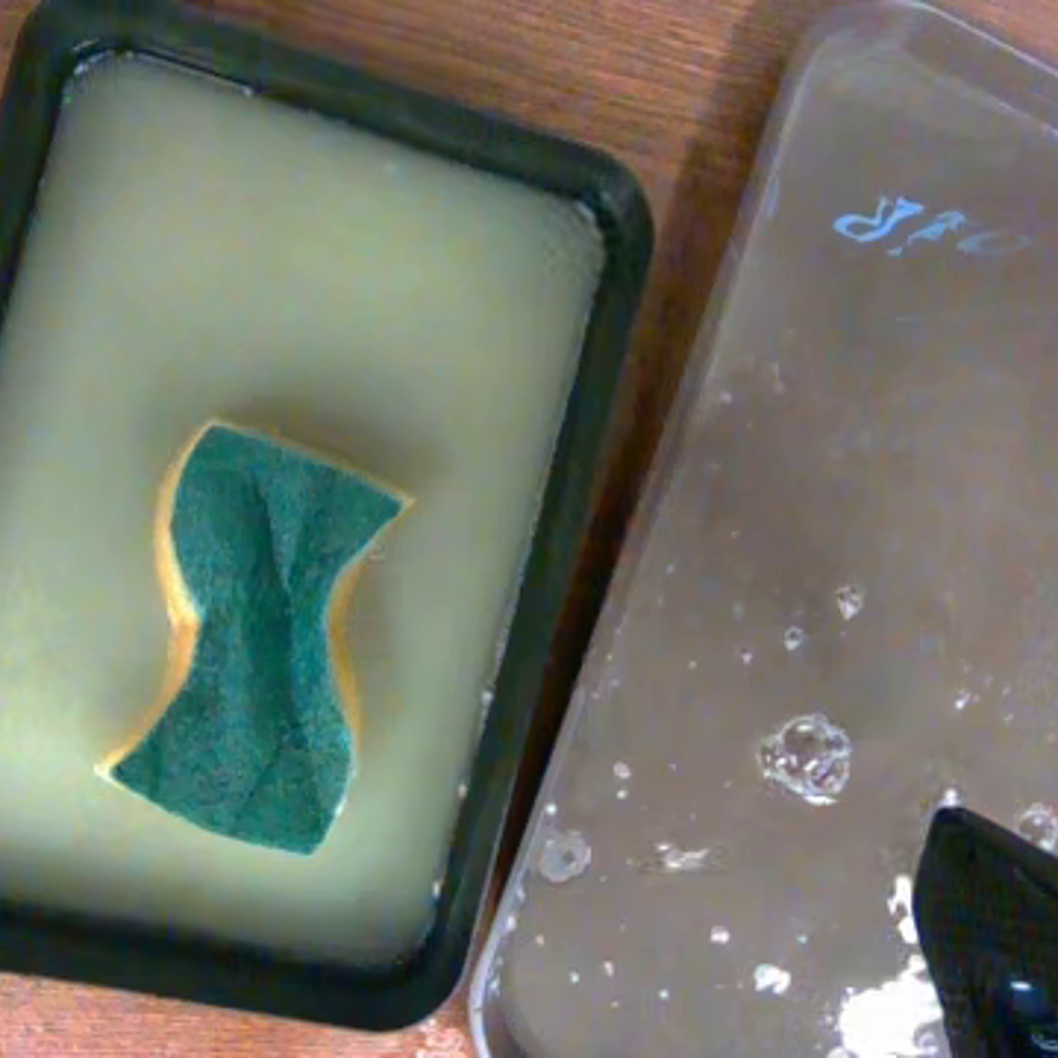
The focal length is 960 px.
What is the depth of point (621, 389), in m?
0.34
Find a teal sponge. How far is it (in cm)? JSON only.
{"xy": [257, 636], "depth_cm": 28.8}
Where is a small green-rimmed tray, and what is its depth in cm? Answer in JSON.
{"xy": [598, 442], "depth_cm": 31.9}
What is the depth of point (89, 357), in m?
0.30
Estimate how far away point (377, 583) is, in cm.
31.5
